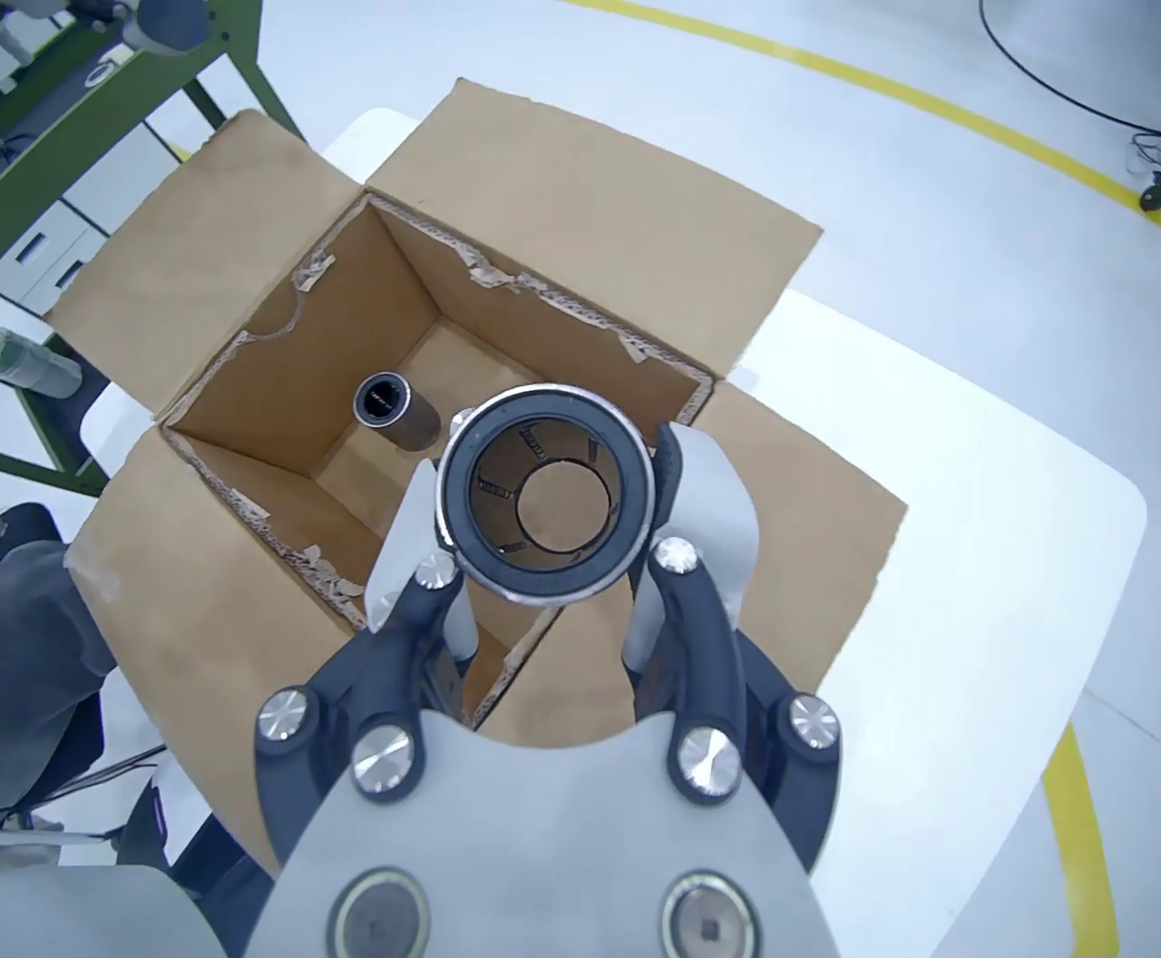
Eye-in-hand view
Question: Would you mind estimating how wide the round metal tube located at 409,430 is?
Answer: around 4.6 centimetres

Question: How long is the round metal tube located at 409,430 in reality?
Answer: around 7.9 centimetres

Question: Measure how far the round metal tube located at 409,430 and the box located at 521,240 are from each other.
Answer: around 18.6 centimetres

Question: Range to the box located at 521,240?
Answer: around 28.1 centimetres

